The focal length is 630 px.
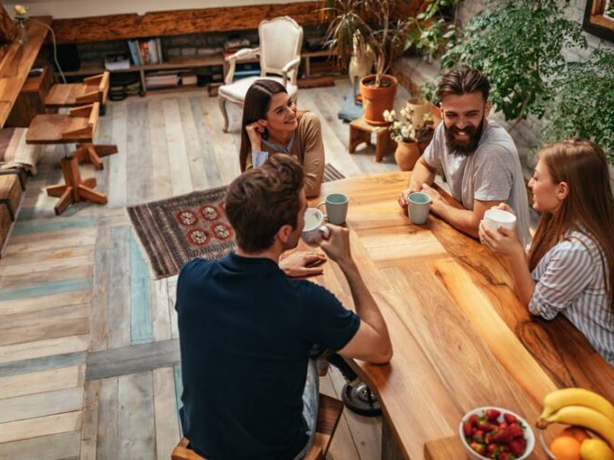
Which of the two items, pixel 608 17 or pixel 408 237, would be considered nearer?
pixel 408 237

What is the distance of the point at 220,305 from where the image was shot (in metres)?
1.45

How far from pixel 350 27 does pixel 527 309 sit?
10.8ft

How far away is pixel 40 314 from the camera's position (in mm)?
3236

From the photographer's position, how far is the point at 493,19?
3636 millimetres

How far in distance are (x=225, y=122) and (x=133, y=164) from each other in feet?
2.92

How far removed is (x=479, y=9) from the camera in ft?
15.7

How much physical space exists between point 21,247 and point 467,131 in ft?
9.07

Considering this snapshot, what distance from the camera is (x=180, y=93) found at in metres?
6.25

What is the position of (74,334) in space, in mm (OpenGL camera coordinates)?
(-1130, -507, -3088)

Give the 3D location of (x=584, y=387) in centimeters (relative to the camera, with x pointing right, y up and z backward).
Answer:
(68, -38, -154)

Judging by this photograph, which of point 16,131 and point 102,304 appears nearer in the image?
point 102,304

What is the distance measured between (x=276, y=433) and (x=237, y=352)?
259 mm

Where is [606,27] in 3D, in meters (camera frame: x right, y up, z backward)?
(1.59, 1.08, -3.36)

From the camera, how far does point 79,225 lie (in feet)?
13.2

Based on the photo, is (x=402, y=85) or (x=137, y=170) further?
(x=402, y=85)

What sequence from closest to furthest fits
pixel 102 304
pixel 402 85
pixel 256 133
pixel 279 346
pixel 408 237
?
pixel 279 346 < pixel 408 237 < pixel 256 133 < pixel 102 304 < pixel 402 85

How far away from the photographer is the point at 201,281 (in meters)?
1.48

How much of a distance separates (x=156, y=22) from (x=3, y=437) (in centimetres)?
432

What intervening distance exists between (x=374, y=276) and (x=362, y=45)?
10.4 ft

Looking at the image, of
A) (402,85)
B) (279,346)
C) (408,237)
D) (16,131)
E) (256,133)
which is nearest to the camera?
(279,346)

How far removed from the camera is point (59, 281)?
3.49 meters

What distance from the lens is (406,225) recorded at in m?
2.24
